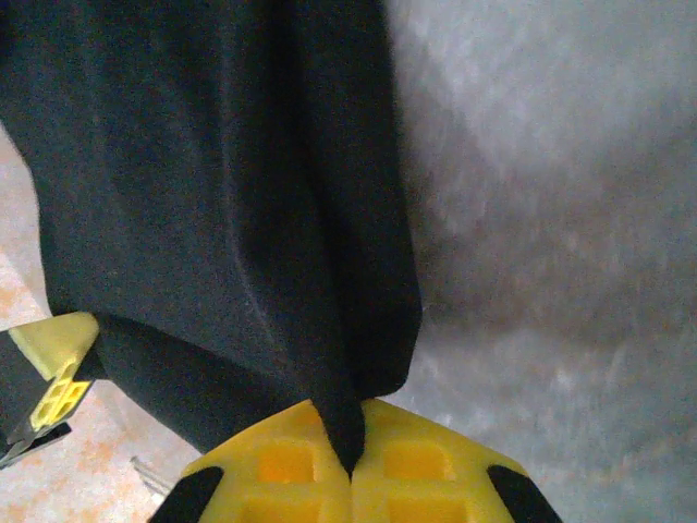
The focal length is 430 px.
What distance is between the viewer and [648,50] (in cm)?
5.9

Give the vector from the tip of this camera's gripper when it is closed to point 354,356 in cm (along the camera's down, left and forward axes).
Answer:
(-1.1, 0.0, 1.0)

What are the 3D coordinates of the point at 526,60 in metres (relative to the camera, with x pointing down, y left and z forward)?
(-0.032, -0.029, 0.069)

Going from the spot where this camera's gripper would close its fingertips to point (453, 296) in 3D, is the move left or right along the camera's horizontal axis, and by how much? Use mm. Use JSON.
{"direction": "right", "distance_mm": 24}

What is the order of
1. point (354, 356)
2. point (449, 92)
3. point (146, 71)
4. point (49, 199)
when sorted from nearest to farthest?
point (449, 92)
point (354, 356)
point (146, 71)
point (49, 199)

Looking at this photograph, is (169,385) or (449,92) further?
(169,385)

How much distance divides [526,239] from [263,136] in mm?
58

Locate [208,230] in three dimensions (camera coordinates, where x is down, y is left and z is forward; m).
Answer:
(-0.009, 0.045, 0.133)

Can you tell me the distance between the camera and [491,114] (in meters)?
0.077

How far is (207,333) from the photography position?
16.0 cm

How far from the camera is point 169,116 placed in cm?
12.6

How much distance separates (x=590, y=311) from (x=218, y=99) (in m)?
0.098

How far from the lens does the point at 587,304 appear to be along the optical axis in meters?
0.081

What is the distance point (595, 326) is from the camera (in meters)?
0.082

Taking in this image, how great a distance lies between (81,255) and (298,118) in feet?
0.658

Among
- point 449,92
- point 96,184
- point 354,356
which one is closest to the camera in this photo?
point 449,92

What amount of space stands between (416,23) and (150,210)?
0.388 ft

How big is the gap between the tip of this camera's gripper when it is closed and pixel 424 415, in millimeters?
44

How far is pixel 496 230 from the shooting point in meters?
0.087

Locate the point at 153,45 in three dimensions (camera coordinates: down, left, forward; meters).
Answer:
(-0.060, 0.056, 0.119)

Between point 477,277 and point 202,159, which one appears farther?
point 202,159

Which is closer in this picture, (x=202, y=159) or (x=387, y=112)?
(x=387, y=112)

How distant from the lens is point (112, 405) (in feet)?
1.831

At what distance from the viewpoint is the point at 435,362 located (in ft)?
0.380

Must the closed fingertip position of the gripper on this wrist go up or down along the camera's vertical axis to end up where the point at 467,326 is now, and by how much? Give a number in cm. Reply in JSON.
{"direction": "up", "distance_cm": 1.9}

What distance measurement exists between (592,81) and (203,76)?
90 millimetres
